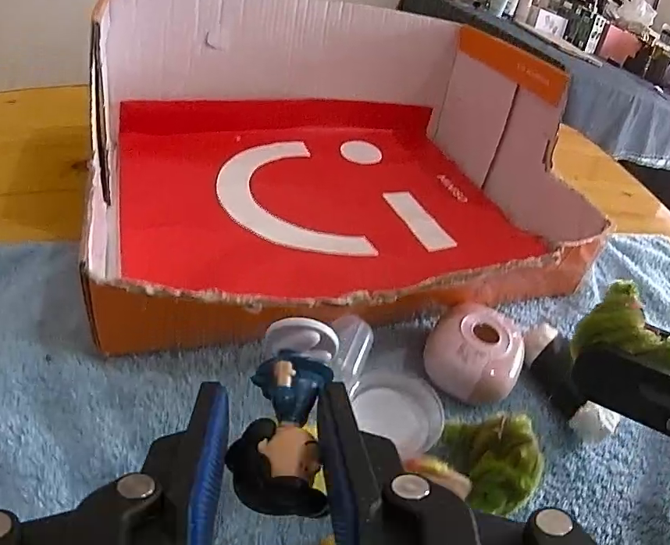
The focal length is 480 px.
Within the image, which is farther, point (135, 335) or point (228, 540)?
point (135, 335)

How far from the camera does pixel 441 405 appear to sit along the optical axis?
0.624ft

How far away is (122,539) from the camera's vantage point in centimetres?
5.9

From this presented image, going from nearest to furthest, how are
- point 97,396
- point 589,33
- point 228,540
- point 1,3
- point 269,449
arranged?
point 269,449 → point 228,540 → point 97,396 → point 1,3 → point 589,33

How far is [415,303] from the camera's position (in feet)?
0.685

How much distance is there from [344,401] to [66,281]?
0.553 ft

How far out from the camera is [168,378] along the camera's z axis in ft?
0.598

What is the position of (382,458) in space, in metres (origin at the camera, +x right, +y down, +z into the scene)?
(0.010, 0.036, 0.088)

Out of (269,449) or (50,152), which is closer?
(269,449)

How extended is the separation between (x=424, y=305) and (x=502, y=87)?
20.6 cm

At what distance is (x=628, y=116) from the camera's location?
3.065ft

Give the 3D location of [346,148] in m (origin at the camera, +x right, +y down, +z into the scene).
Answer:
(0.010, -0.096, 0.362)

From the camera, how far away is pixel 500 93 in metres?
0.329

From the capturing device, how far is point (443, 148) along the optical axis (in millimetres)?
395

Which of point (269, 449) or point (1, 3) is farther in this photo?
point (1, 3)

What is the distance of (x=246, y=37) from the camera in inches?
12.20

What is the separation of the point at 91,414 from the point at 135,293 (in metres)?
0.053

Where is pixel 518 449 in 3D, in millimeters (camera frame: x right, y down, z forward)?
(71, 66, 164)

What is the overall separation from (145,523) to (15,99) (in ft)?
1.471

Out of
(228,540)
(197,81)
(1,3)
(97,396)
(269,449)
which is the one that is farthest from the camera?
(1,3)

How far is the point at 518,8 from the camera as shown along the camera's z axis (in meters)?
1.112

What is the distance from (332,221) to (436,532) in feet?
0.751

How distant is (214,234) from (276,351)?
5.67 inches
